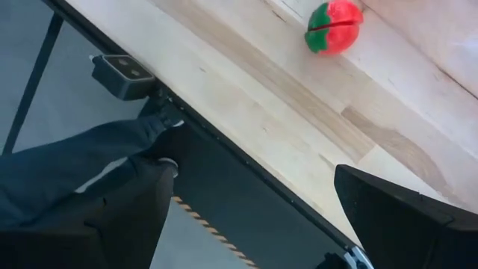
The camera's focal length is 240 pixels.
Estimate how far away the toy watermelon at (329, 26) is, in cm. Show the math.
Actual size ≈ 4.3 cm
Opposite edges: (310, 19), (357, 36)
Size in the image = √((357 - 310)² + (36 - 19)²) = 50 px
Distance = focal length · actual size / size in the image = 240 · 4.3 / 50 = 20.6 cm
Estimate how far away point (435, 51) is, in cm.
21.2
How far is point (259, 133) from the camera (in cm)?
27.0
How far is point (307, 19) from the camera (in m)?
0.23
